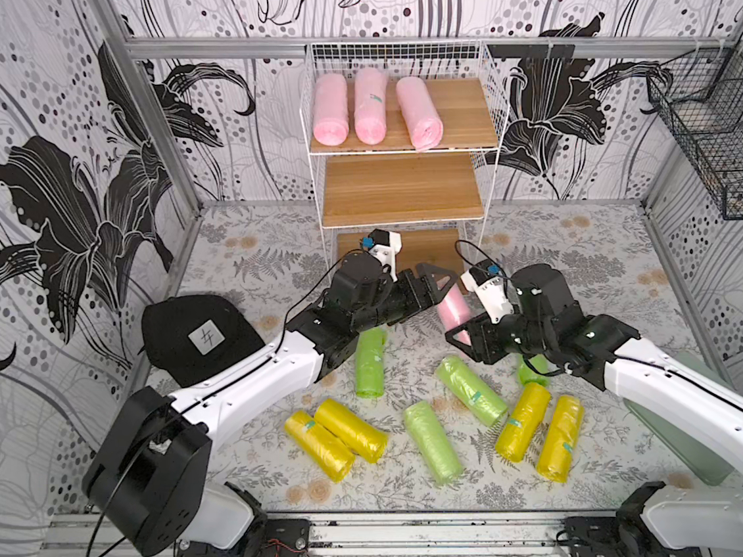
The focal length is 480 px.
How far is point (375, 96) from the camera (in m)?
0.738
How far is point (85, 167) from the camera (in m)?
0.846
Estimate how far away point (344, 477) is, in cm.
82.0
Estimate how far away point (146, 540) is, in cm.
42.9
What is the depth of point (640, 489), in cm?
69.6
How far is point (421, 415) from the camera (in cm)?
85.2
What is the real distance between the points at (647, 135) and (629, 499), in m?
0.802
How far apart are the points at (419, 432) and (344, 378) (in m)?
0.188
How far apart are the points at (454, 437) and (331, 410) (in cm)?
22.7
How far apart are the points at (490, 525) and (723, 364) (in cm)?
61.0
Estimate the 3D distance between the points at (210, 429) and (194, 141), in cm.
85.2
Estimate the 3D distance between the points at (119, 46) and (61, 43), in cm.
14.2
